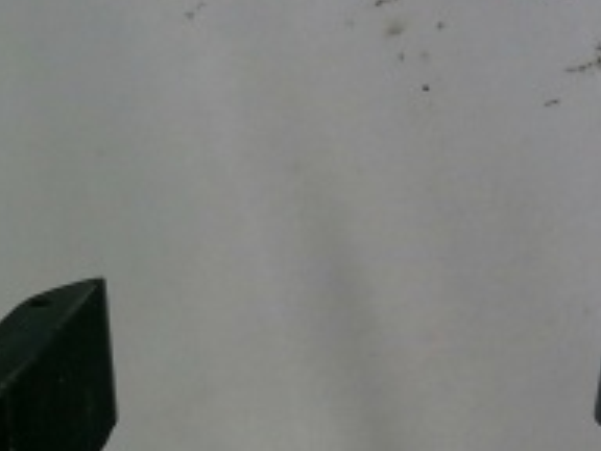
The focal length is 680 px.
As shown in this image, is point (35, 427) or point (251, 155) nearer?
point (35, 427)

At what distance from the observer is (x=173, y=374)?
218 mm

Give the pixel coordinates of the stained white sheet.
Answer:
(336, 220)

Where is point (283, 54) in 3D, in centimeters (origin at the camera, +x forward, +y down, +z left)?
(23.2, -5.6, 0.6)

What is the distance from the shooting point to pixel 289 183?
0.225m

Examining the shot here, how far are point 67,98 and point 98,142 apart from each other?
0.019 m

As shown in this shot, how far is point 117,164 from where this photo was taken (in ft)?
0.748

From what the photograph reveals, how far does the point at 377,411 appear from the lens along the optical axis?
21.4 centimetres

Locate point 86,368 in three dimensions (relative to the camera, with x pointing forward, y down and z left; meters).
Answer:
(0.092, 0.020, 0.029)

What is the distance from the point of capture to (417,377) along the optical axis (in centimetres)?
21.5

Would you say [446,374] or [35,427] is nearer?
[35,427]

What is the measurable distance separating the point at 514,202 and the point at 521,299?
0.031 m

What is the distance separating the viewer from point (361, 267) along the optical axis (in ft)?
0.724

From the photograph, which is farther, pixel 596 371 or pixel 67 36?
pixel 67 36

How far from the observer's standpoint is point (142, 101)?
0.231 metres

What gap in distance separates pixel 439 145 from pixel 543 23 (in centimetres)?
5.3

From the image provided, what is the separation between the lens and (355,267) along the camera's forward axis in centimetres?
22.1

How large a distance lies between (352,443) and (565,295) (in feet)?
0.272
